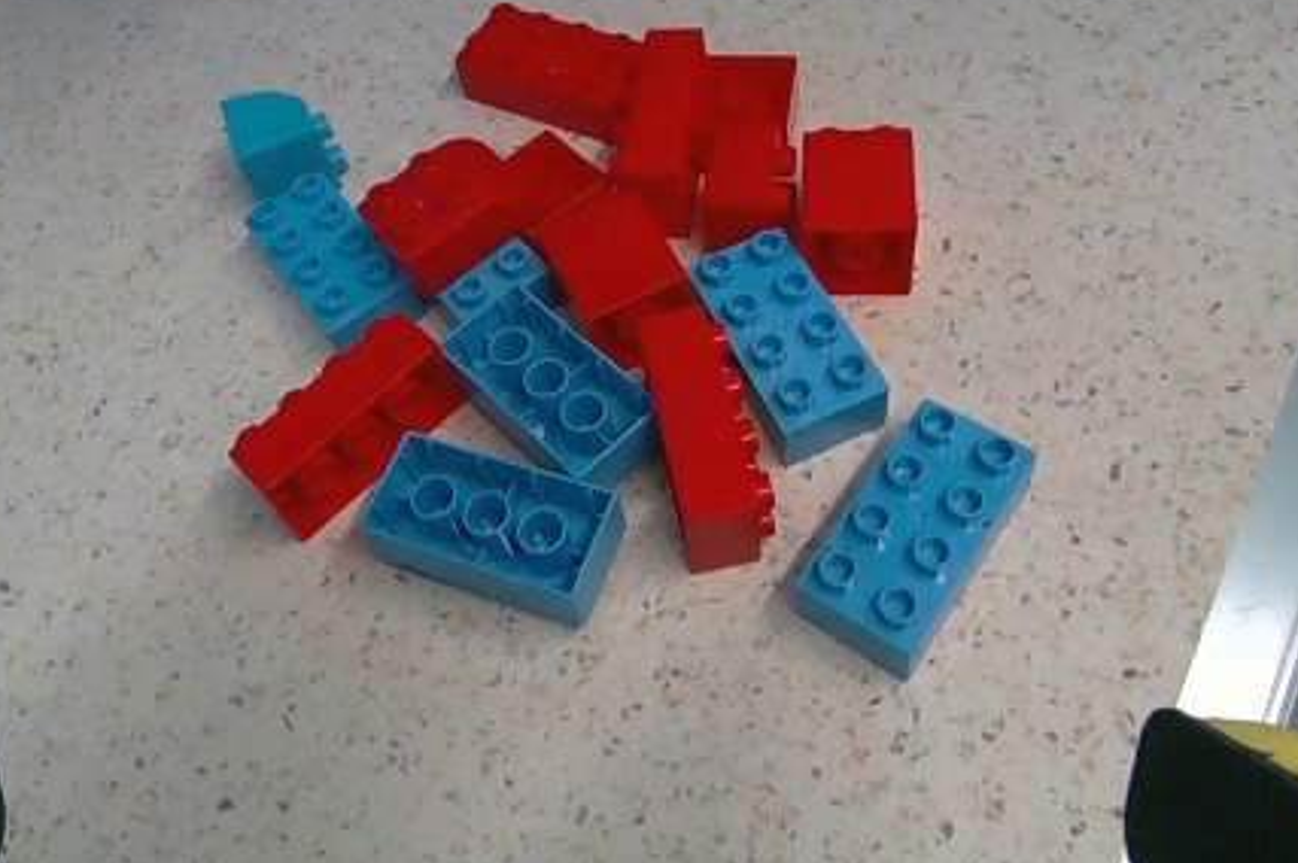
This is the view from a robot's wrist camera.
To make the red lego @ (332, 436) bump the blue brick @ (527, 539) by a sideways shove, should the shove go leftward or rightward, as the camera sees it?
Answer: rightward
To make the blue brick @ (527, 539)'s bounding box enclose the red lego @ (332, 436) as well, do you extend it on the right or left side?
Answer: left
